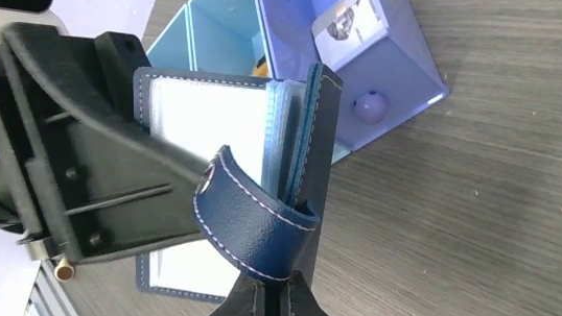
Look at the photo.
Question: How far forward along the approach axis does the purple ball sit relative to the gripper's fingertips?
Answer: 13.8 centimeters

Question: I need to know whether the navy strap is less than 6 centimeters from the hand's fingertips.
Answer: Yes

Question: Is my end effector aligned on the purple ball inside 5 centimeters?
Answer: No

